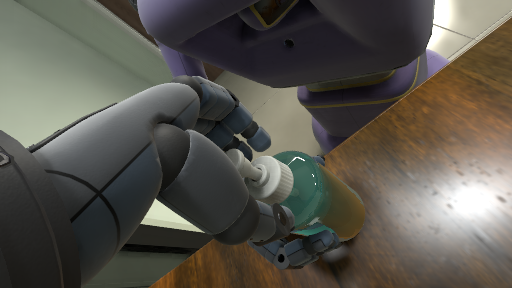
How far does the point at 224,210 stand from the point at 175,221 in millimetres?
1236

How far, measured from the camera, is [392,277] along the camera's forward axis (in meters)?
0.202

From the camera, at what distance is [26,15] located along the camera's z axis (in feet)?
4.384

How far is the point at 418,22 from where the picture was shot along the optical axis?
33.5 centimetres

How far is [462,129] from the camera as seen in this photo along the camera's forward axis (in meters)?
0.213

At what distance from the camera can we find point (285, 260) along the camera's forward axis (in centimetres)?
18.1

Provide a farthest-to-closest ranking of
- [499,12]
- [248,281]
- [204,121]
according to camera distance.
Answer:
[499,12] > [248,281] > [204,121]

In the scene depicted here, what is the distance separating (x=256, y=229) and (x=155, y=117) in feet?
0.194

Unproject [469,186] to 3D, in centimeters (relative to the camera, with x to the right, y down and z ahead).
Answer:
(18.8, 3.7, 19.4)

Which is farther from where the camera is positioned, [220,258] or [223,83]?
[223,83]

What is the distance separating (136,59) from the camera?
5.849ft

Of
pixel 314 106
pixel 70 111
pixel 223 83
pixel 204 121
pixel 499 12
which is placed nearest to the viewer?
pixel 204 121

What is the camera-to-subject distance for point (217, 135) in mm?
157

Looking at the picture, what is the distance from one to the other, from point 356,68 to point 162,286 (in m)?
0.553

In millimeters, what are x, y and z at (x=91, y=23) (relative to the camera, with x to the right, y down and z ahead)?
(-1144, -838, 1534)

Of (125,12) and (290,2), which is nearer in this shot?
(290,2)

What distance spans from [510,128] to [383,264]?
164 mm

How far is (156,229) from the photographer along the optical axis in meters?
1.043

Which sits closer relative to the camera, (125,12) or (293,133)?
(293,133)

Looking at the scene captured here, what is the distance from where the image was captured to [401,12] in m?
0.293

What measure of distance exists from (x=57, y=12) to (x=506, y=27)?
6.898 ft

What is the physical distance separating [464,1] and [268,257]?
1452mm

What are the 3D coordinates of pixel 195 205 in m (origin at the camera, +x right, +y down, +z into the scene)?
(-0.020, 0.021, 0.074)
